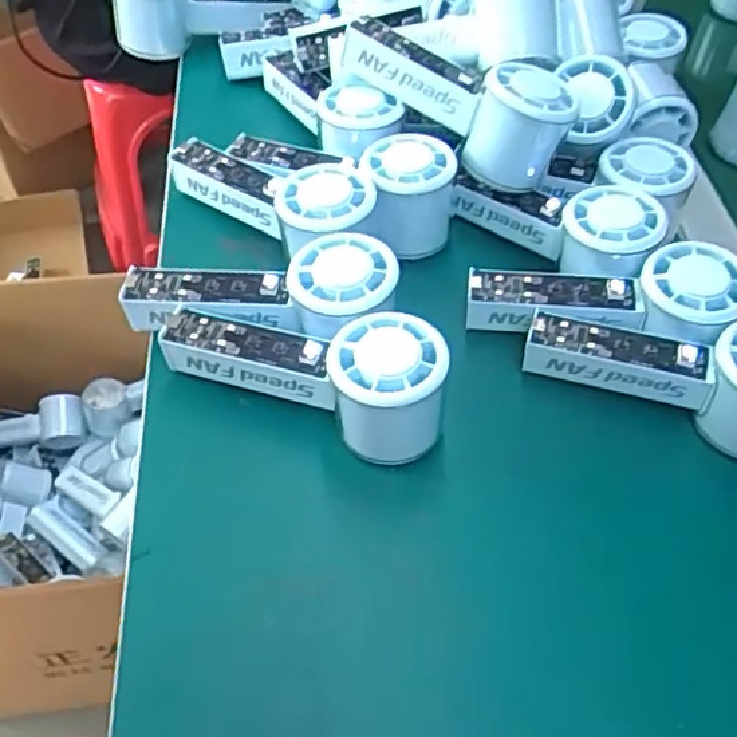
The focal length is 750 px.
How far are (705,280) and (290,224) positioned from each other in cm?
22.7

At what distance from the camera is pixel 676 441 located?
400 mm

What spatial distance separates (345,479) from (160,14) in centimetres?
42.3

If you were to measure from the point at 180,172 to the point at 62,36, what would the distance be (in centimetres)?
72.5

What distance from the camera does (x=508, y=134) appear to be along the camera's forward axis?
1.470ft

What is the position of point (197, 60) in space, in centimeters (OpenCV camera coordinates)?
(-13.8, -24.8, 60.6)

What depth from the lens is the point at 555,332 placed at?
40.8 cm

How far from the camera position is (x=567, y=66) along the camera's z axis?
465 millimetres

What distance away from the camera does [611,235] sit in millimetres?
415

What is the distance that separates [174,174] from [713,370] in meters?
0.349

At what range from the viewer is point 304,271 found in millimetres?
392

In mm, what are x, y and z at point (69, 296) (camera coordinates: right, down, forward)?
(-355, -85, 893)

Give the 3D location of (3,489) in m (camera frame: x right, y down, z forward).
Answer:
(-0.438, 0.145, 0.904)

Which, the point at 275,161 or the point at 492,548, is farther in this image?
the point at 275,161

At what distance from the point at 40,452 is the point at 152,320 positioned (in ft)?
2.161

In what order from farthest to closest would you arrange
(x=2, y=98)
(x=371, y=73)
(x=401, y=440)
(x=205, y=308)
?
(x=2, y=98), (x=371, y=73), (x=205, y=308), (x=401, y=440)

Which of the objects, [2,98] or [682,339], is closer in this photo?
[682,339]

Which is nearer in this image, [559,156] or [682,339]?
[682,339]

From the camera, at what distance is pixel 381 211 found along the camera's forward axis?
0.433 meters

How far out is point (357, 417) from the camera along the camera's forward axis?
0.361m

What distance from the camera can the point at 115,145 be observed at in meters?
1.271

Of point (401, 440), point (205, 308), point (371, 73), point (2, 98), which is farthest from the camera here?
point (2, 98)

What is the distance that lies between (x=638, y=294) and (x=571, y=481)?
0.111 m
